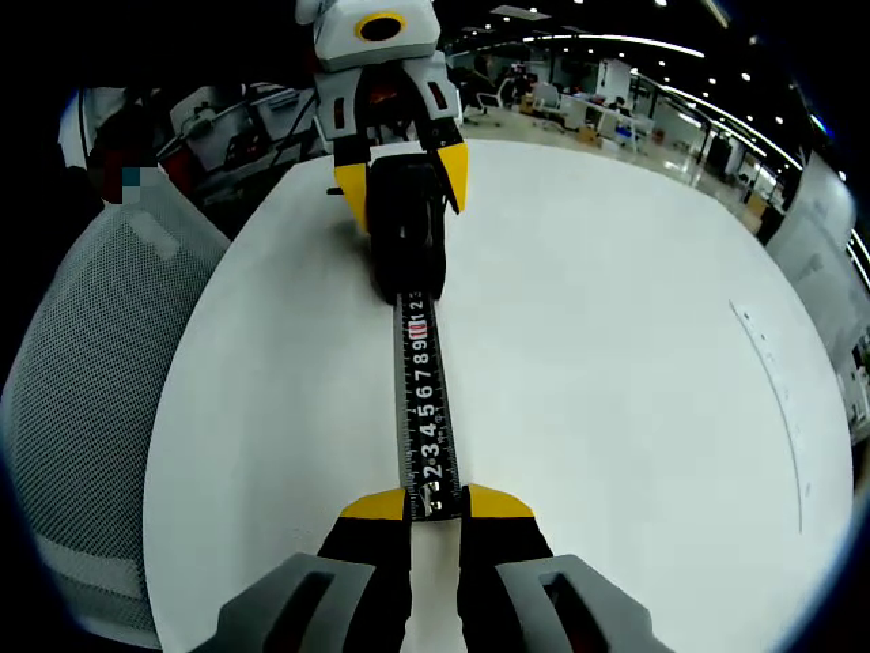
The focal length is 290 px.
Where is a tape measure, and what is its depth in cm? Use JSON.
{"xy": [430, 472], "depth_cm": 11.6}
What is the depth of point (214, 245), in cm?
26.2
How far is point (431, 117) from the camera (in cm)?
14.8
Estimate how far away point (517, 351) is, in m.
0.169
